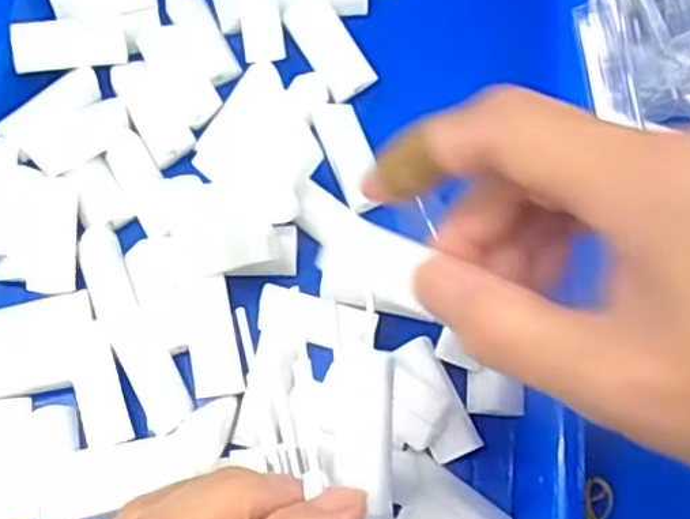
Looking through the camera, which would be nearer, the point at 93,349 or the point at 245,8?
the point at 93,349

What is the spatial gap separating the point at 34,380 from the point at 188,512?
12.4 centimetres

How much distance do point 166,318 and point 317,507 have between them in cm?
12.6

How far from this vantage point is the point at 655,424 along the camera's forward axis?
0.579 feet

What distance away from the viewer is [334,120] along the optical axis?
32.5 centimetres

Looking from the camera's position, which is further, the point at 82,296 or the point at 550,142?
the point at 82,296

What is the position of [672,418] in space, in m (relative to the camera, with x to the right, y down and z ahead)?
(0.073, 0.035, 0.174)

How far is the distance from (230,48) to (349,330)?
0.137 m

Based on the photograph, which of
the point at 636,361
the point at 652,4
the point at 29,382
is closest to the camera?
the point at 636,361

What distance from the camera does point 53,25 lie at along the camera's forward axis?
0.323 metres

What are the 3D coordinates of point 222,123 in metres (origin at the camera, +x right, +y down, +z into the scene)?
(-0.052, -0.057, 0.323)

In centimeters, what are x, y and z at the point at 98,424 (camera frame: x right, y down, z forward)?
(-9.2, 6.1, 28.1)

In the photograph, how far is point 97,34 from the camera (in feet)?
1.067

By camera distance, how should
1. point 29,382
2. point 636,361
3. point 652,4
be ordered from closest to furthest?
point 636,361
point 29,382
point 652,4

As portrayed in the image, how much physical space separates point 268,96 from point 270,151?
25mm

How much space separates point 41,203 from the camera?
0.986ft

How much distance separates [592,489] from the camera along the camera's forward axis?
11.43 inches

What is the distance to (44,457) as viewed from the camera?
10.85 inches

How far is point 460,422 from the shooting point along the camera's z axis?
0.282m

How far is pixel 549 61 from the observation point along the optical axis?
321 millimetres

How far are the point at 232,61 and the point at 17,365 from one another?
6.07 inches

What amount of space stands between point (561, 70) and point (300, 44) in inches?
4.28
